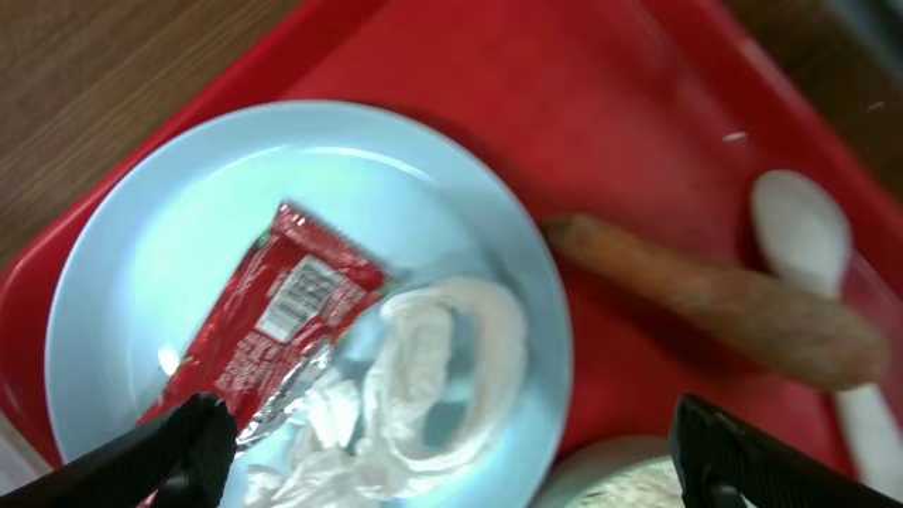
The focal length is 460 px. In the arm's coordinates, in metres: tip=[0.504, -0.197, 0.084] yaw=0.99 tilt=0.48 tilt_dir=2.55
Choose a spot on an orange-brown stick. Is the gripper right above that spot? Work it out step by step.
Orange-brown stick: at (720, 295)
Going straight down, the gripper lands at: (449, 347)
Offset right in the picture ≈ 0.095 m
Offset up in the picture ≈ 0.022 m
Picture right, in the arm's axes = (cos(yaw), sin(yaw)) = (cos(0.99), sin(0.99)) = (0.549, 0.836)
Picture up, in the arm's axes = (-sin(yaw), cos(yaw)) = (-0.836, 0.549)
Move = offset right × picture right + offset up × picture up = 0.095 × (0.549, 0.836) + 0.022 × (-0.836, 0.549) = (0.034, 0.091) m
Target = tip + move = (0.504, -0.197) + (0.034, 0.091) = (0.538, -0.106) m
Distance to move = √(0.034² + 0.091²) = 0.097 m
Lined up (within 0.02 m)? 0.097 ≥ 0.02, so no
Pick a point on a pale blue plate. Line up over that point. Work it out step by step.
Pale blue plate: at (212, 184)
Going straight down, the gripper lands at: (449, 347)
Offset right in the picture ≈ -0.092 m
Offset up in the picture ≈ 0.063 m
Picture right, in the arm's axes = (cos(yaw), sin(yaw)) = (cos(0.99), sin(0.99)) = (0.549, 0.836)
Picture up, in the arm's axes = (-sin(yaw), cos(yaw)) = (-0.836, 0.549)
Move = offset right × picture right + offset up × picture up = -0.092 × (0.549, 0.836) + 0.063 × (-0.836, 0.549) = (-0.103, -0.042) m
Target = tip + move = (0.504, -0.197) + (-0.103, -0.042) = (0.401, -0.239) m
Distance to move = √((-0.103)² + (-0.042)²) = 0.111 m
Lined up already (within 0.02 m)? 0.111 ≥ 0.02, so no
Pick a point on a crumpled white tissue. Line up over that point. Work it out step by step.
Crumpled white tissue: at (422, 369)
Going straight down, the gripper lands at: (449, 347)
Offset right in the picture ≈ -0.011 m
Offset up in the picture ≈ -0.009 m
Picture right, in the arm's axes = (cos(yaw), sin(yaw)) = (cos(0.99), sin(0.99)) = (0.549, 0.836)
Picture up, in the arm's axes = (-sin(yaw), cos(yaw)) = (-0.836, 0.549)
Move = offset right × picture right + offset up × picture up = -0.011 × (0.549, 0.836) + (-0.009) × (-0.836, 0.549) = (0.001, -0.014) m
Target = tip + move = (0.504, -0.197) + (0.001, -0.014) = (0.505, -0.211) m
Distance to move = √(0.001² + (-0.014)²) = 0.014 m
Lined up already (within 0.02 m)? 0.014 < 0.02, so yes
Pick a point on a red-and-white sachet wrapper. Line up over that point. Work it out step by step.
Red-and-white sachet wrapper: at (282, 318)
Going straight down, the gripper lands at: (449, 347)
Offset right in the picture ≈ -0.062 m
Offset up in the picture ≈ 0.012 m
Picture right, in the arm's axes = (cos(yaw), sin(yaw)) = (cos(0.99), sin(0.99)) = (0.549, 0.836)
Picture up, in the arm's axes = (-sin(yaw), cos(yaw)) = (-0.836, 0.549)
Move = offset right × picture right + offset up × picture up = -0.062 × (0.549, 0.836) + 0.012 × (-0.836, 0.549) = (-0.044, -0.045) m
Target = tip + move = (0.504, -0.197) + (-0.044, -0.045) = (0.460, -0.242) m
Distance to move = √((-0.044)² + (-0.045)²) = 0.063 m
Lined up already (within 0.02 m)? 0.063 ≥ 0.02, so no
